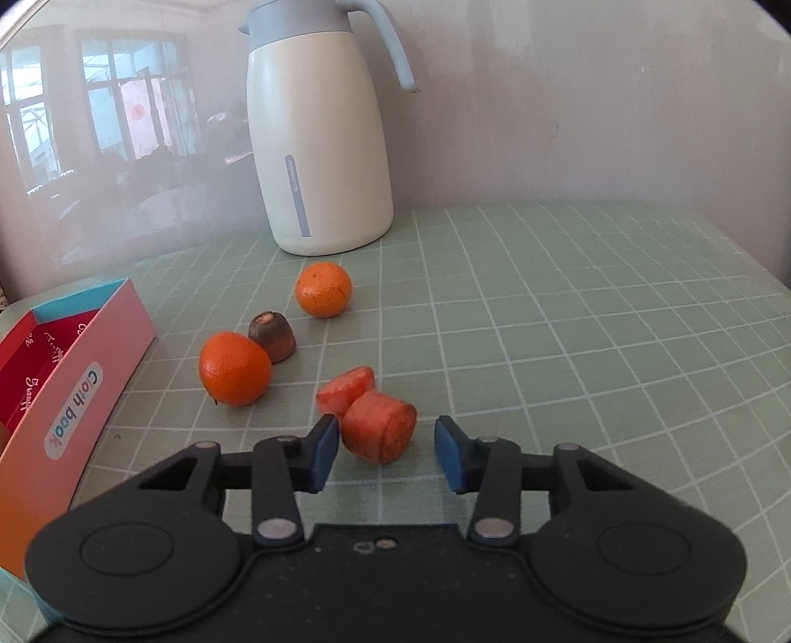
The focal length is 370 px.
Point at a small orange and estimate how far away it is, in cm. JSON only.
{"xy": [235, 369], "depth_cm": 17.9}
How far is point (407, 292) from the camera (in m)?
0.274
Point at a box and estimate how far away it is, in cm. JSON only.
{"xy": [69, 358], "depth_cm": 16.9}
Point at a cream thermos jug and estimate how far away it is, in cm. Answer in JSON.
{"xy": [317, 135], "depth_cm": 27.7}
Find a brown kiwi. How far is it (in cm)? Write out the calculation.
Pixel: (270, 331)
Endpoints: (256, 316), (291, 354)
Span in pixels = √((291 − 256)² + (354 − 316)²) = 52 px
Physical span ≈ 3.3 cm
Distance = focal length × physical span ÷ span in pixels = 370 × 3.3 ÷ 52 = 23.5 cm
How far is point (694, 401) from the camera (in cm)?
15.2
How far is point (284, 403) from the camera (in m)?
0.200
